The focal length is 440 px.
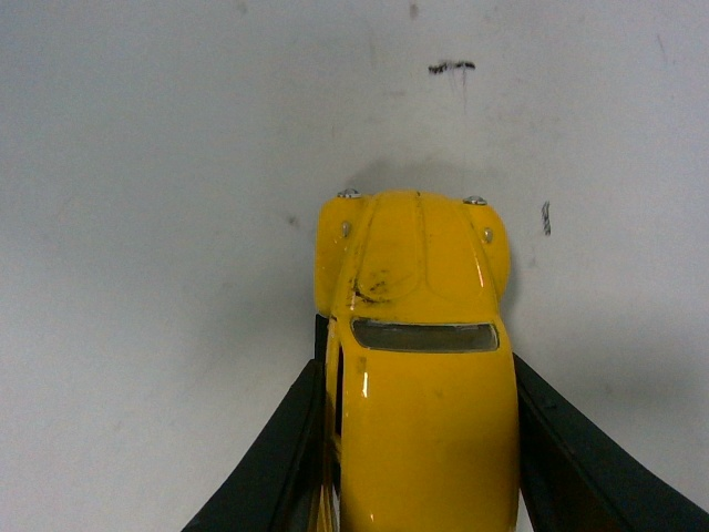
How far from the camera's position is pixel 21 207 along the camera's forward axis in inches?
4.52

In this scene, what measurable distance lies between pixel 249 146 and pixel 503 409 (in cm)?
9.2

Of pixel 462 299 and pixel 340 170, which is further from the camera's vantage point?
pixel 340 170

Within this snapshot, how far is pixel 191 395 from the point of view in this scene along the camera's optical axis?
0.359ft

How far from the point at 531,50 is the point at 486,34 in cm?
1.5

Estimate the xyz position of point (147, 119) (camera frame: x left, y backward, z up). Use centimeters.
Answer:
(5.7, -12.1, 4.2)

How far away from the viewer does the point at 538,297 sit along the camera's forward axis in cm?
12.4

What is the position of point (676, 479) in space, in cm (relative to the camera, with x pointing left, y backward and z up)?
(-8.7, -11.9, -5.7)

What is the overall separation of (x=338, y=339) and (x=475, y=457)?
0.032 m

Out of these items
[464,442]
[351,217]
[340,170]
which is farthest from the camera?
[340,170]

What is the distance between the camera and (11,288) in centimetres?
11.1

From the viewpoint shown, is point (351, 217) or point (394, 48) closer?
point (351, 217)

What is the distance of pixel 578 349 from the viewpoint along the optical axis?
123mm

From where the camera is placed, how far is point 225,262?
0.116m

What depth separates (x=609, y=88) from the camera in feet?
0.452

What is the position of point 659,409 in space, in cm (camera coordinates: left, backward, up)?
(-8.5, -12.1, -3.8)

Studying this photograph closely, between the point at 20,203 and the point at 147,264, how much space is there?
0.038 meters

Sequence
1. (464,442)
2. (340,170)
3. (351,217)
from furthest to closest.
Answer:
(340,170), (351,217), (464,442)

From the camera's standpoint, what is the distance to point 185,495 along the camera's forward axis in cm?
10.6

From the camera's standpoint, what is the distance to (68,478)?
0.105m

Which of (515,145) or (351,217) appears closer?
(351,217)

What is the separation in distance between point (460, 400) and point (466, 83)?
9.8cm

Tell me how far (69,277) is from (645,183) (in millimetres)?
166
